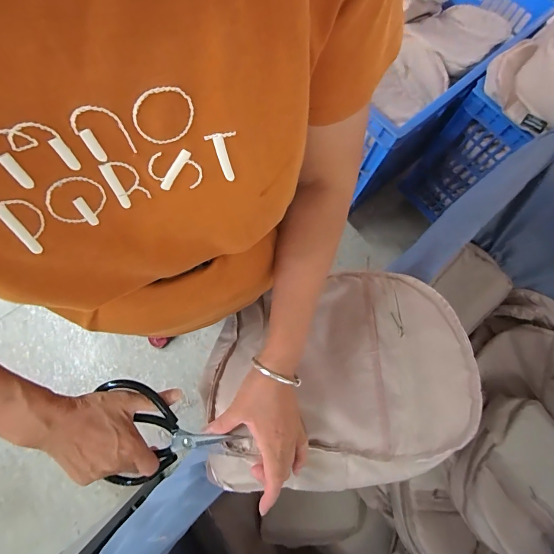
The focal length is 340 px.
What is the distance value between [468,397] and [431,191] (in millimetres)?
993

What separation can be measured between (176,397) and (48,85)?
1.125 feet

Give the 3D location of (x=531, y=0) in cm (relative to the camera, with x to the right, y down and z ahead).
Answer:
(77.5, -84.2, 104.8)

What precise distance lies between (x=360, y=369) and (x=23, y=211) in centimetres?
41.5

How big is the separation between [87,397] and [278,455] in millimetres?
213

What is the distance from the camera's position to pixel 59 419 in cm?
34.3

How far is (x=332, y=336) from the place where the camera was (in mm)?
505

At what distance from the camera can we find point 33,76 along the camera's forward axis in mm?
148

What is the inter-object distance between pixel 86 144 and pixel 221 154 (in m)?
0.073

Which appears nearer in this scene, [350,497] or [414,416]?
[414,416]

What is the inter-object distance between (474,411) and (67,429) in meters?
0.475

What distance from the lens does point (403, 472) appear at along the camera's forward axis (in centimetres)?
42.0

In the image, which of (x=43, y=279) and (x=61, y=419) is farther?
(x=61, y=419)

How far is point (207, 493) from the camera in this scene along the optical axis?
1.528 ft

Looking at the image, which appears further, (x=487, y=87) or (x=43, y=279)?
(x=487, y=87)

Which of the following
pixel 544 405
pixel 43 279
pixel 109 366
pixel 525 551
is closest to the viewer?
pixel 43 279

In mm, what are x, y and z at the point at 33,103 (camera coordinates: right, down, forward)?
(-111, -79, 157)

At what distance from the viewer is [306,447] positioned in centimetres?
40.9

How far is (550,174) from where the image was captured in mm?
759

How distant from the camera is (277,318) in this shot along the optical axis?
38.3cm

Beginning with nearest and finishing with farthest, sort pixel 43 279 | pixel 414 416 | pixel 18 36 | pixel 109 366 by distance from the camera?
pixel 18 36 → pixel 43 279 → pixel 414 416 → pixel 109 366

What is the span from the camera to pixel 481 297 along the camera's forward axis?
1056mm

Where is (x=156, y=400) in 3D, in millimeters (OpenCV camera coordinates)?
(-138, 141, 393)
